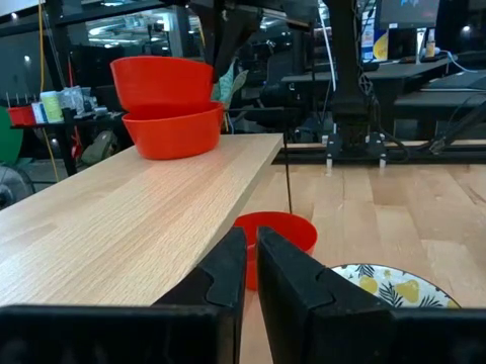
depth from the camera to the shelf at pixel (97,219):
24.2 cm
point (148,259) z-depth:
18.4 cm
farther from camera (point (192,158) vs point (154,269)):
Point (192,158)
